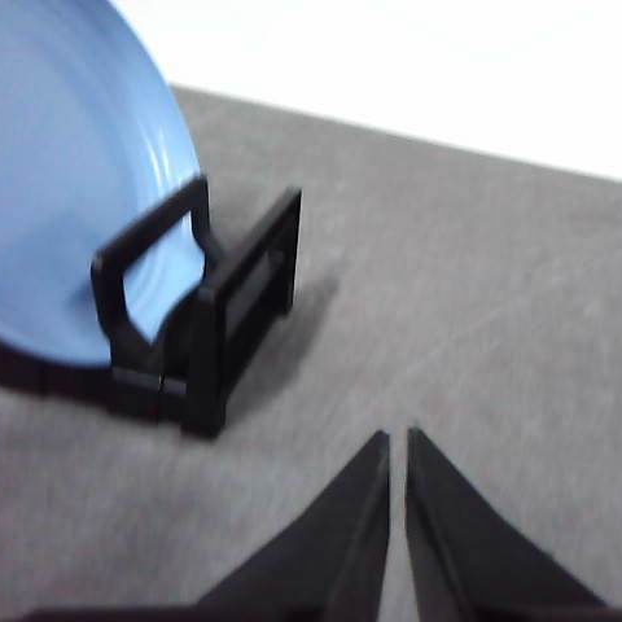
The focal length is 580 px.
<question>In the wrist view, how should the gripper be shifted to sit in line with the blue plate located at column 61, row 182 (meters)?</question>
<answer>left by 0.17 / up by 0.02</answer>
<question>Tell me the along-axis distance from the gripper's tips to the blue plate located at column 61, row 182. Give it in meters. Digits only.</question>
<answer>0.20</answer>
